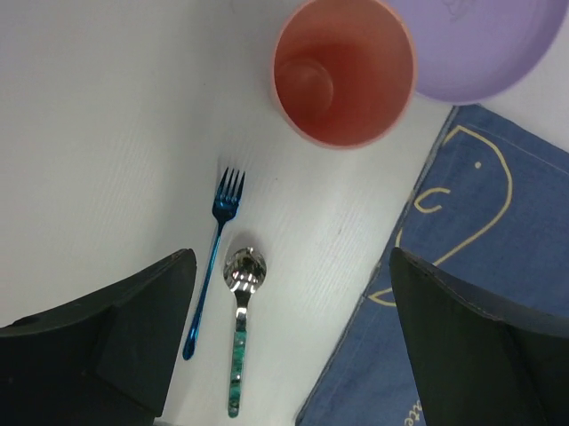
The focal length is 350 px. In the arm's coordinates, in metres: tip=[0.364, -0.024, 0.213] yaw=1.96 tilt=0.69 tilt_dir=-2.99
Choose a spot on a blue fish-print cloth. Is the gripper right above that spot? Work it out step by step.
Blue fish-print cloth: pixel (486, 215)
Where the gripper would land: (255, 194)
Offset right in the image: about 0.250 m
Offset up in the image: about -0.030 m
Image right, in the arm's axes = (cos(yaw), sin(yaw)) = (cos(1.96), sin(1.96)) = (-0.379, 0.925)
Image up, in the arm's axes = (-sin(yaw), cos(yaw)) = (-0.925, -0.379)
Move = offset right * image right + offset up * image up = 0.250 * (-0.379, 0.925) + (-0.030) * (-0.925, -0.379) = (-0.067, 0.243) m
Goal = tip + move = (0.364, -0.024) + (-0.067, 0.243) = (0.297, 0.219) m
Length of the move = sqrt((-0.067)^2 + 0.243^2) = 0.252 m
Lined up (within 0.02 m)? 0.252 >= 0.02, so no
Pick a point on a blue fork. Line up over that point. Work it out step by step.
Blue fork: pixel (228, 197)
Where the gripper would land: (255, 194)
Offset right in the image: about -0.026 m
Offset up in the image: about -0.002 m
Image right, in the arm's axes = (cos(yaw), sin(yaw)) = (cos(1.96), sin(1.96)) = (-0.379, 0.925)
Image up, in the arm's axes = (-sin(yaw), cos(yaw)) = (-0.925, -0.379)
Move = offset right * image right + offset up * image up = -0.026 * (-0.379, 0.925) + (-0.002) * (-0.925, -0.379) = (0.012, -0.023) m
Goal = tip + move = (0.364, -0.024) + (0.012, -0.023) = (0.376, -0.047) m
Length of the move = sqrt(0.012^2 + (-0.023)^2) = 0.026 m
Already lined up (within 0.02 m)? 0.026 >= 0.02, so no
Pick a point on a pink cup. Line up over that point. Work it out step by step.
Pink cup: pixel (344, 62)
Where the gripper would land: (255, 194)
Offset right in the image: about 0.070 m
Offset up in the image: about 0.111 m
Image right, in the arm's axes = (cos(yaw), sin(yaw)) = (cos(1.96), sin(1.96)) = (-0.379, 0.925)
Image up, in the arm's axes = (-sin(yaw), cos(yaw)) = (-0.925, -0.379)
Move = offset right * image right + offset up * image up = 0.070 * (-0.379, 0.925) + 0.111 * (-0.925, -0.379) = (-0.129, 0.023) m
Goal = tip + move = (0.364, -0.024) + (-0.129, 0.023) = (0.235, -0.001) m
Length of the move = sqrt((-0.129)^2 + 0.023^2) = 0.131 m
Already lined up (within 0.02 m)? 0.131 >= 0.02, so no
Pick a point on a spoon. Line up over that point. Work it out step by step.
Spoon: pixel (245, 266)
Where the gripper would land: (255, 194)
Offset right in the image: about -0.013 m
Offset up in the image: about -0.065 m
Image right, in the arm's axes = (cos(yaw), sin(yaw)) = (cos(1.96), sin(1.96)) = (-0.379, 0.925)
Image up, in the arm's axes = (-sin(yaw), cos(yaw)) = (-0.925, -0.379)
Move = offset right * image right + offset up * image up = -0.013 * (-0.379, 0.925) + (-0.065) * (-0.925, -0.379) = (0.065, 0.013) m
Goal = tip + move = (0.364, -0.024) + (0.065, 0.013) = (0.429, -0.011) m
Length of the move = sqrt(0.065^2 + 0.013^2) = 0.066 m
Already lined up (within 0.02 m)? 0.066 >= 0.02, so no
